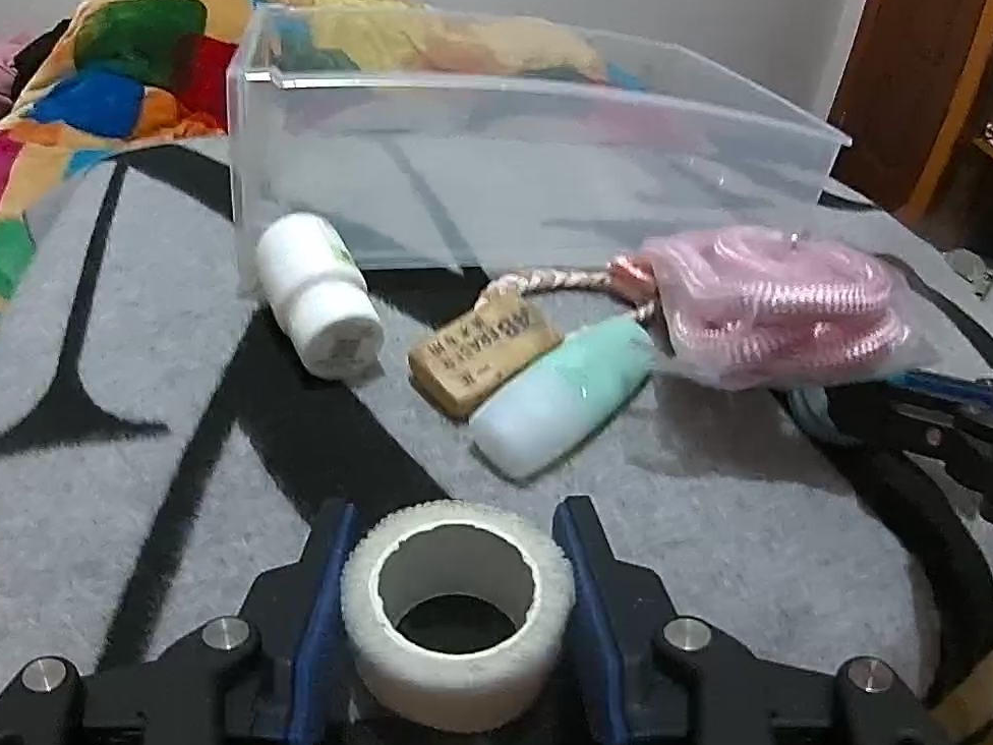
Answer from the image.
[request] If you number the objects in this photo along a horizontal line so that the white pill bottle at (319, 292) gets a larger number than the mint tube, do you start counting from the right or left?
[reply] Right
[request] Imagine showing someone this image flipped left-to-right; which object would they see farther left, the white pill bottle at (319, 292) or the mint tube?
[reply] The mint tube
